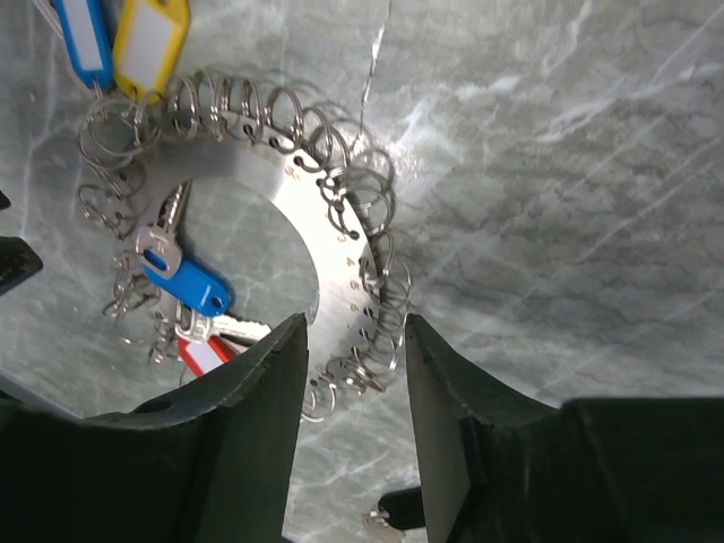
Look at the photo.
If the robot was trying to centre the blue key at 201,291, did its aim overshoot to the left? no
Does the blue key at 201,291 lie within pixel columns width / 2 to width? no
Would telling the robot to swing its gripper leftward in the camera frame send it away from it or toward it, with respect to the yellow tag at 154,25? toward it
